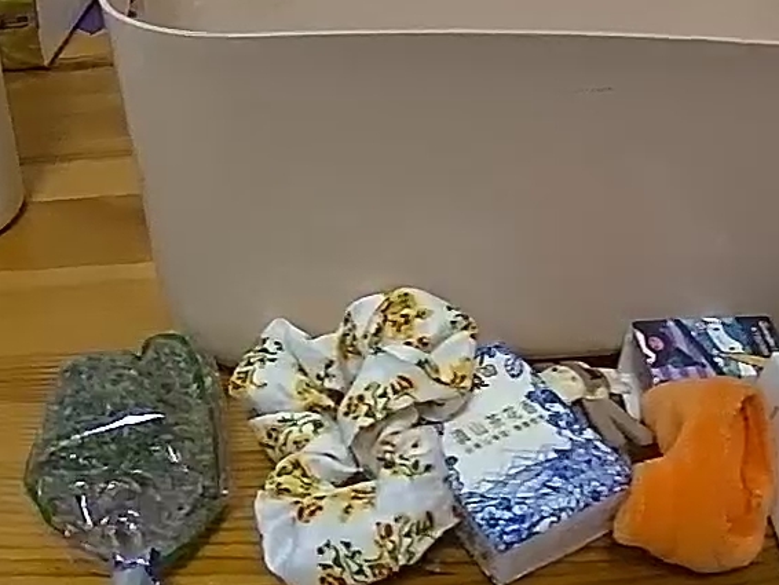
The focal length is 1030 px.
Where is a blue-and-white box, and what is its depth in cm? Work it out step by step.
Pixel: (536, 481)
Edge pixels: (455, 417), (583, 544)
Size in pixels = √((583 − 455)² + (544 − 417)²) = 180 px
Real size ≈ 4.7 cm
Distance from the camera = focal length × real size ÷ size in pixels = 1030 × 4.7 ÷ 180 = 26.9 cm
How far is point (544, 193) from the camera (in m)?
0.26
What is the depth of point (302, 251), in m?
0.27
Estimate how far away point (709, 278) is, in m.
0.28
